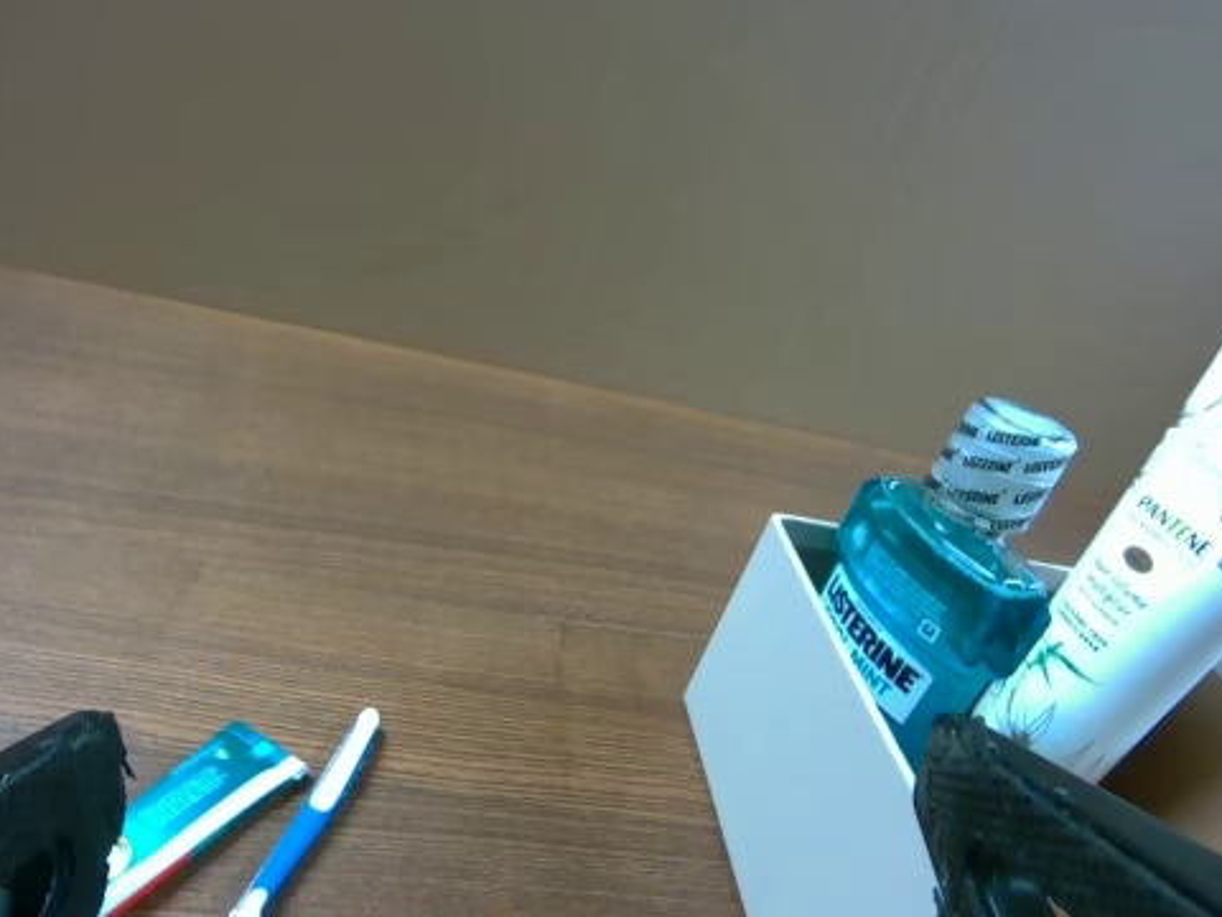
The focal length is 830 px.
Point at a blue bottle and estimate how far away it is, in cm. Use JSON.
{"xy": [935, 594], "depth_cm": 25.4}
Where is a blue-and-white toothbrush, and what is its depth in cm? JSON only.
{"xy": [352, 755], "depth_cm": 28.3}
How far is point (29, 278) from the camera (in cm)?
55.8
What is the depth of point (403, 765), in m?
0.298
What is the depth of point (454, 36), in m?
0.502
